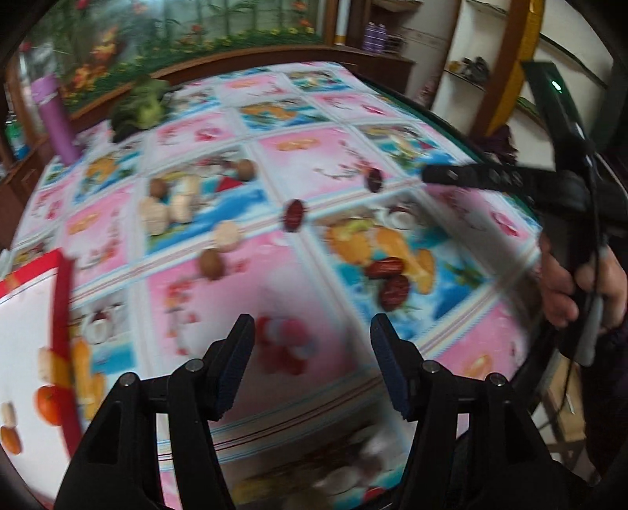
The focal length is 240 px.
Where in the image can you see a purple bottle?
(55,118)

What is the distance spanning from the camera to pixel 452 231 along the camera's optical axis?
0.211m

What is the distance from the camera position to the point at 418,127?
34.7cm

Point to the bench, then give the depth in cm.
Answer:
(376,64), 106.6 cm

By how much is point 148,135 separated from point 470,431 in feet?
1.600

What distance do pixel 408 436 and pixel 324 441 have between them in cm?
5.4

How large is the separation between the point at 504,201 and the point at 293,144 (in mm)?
302

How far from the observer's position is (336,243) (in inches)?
7.64

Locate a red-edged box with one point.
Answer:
[59, 314]

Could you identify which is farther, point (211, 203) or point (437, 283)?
point (211, 203)

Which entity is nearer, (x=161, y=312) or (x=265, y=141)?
(x=161, y=312)

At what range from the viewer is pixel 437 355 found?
14.3 centimetres

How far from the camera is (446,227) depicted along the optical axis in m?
0.214

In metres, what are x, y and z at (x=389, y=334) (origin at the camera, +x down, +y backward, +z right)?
(0.032, -0.095, 0.033)

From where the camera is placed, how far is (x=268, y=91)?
39.4cm

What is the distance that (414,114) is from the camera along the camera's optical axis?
384mm

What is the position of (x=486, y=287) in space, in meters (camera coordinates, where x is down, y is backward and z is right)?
(0.026, -0.177, 0.159)

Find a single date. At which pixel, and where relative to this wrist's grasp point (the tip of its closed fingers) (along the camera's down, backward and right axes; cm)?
(294,215), offset (-6.9, -5.9, -1.3)

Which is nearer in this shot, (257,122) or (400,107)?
(257,122)

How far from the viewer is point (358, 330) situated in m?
0.155

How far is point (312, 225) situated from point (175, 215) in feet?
0.390
